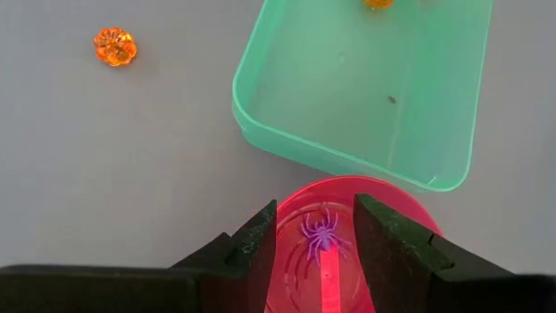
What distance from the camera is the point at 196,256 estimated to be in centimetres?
6.4

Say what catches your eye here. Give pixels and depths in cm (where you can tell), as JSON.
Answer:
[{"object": "teal container", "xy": [257, 124], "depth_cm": 13.6}, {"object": "pink container", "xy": [389, 202]}, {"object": "bare tabletop", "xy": [89, 172], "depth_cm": 18.0}, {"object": "purple spider", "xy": [323, 233], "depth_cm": 19.5}]

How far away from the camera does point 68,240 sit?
6.76 inches

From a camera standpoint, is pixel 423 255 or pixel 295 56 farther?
pixel 295 56

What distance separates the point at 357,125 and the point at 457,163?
0.08 metres

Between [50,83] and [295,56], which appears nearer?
[50,83]

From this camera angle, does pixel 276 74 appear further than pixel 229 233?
Yes

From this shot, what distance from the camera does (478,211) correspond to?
0.23 meters

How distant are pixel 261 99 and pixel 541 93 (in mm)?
253

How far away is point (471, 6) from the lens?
199mm

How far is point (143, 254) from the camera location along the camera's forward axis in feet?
0.59

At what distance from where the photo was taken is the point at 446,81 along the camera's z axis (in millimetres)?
200

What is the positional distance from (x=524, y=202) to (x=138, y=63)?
0.31 m

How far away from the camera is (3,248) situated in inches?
6.48

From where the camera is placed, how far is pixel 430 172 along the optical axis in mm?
185

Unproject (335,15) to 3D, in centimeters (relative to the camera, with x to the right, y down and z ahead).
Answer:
(4.5, -10.9, 23.5)

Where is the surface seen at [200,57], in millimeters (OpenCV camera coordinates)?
(-53, -67, 207)
